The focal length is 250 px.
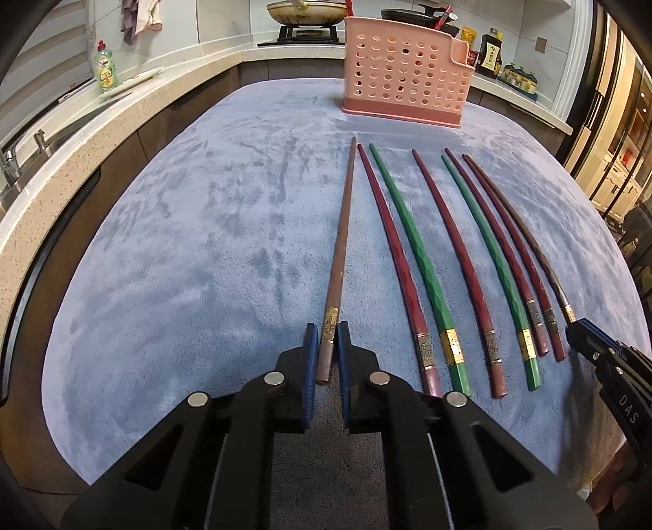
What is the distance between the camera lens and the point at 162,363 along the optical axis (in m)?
0.11

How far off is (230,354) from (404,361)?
0.09 meters

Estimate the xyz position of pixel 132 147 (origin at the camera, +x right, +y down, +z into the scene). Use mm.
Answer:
(-288, -174, 257)

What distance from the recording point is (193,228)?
0.545ft

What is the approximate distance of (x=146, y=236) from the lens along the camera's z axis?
161 millimetres

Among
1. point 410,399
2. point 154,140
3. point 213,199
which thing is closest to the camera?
point 410,399

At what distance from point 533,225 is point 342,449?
0.25 m

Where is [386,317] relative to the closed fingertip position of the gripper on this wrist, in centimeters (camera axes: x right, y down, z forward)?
(3.2, -0.6, 0.1)

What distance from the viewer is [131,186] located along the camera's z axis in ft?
0.68

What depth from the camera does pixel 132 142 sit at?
0.831 feet

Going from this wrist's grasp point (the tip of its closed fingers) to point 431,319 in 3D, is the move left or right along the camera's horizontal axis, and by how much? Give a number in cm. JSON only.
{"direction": "right", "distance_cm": 5.9}

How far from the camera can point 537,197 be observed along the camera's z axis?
210 millimetres

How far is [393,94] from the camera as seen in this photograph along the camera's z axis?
0.27 meters

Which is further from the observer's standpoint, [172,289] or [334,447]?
[172,289]

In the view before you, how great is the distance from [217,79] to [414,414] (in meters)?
0.69

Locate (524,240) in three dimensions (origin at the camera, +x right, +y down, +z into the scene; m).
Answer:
(0.175, -0.021, 0.170)

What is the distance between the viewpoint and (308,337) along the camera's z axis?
0.350 ft

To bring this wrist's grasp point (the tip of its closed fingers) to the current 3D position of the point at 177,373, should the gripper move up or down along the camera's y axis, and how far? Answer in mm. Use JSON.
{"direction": "down", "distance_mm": 23}

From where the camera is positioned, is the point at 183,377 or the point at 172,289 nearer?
the point at 183,377

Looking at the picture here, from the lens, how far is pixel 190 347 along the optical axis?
0.380 feet

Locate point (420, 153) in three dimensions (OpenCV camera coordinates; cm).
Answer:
(10.1, -12.0, 23.9)

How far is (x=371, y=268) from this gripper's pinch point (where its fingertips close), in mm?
47

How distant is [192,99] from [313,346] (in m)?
0.53

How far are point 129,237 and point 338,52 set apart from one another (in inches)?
28.63

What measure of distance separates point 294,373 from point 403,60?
35.1 cm

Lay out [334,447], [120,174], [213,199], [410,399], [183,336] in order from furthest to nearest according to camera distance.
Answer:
[120,174]
[213,199]
[183,336]
[334,447]
[410,399]
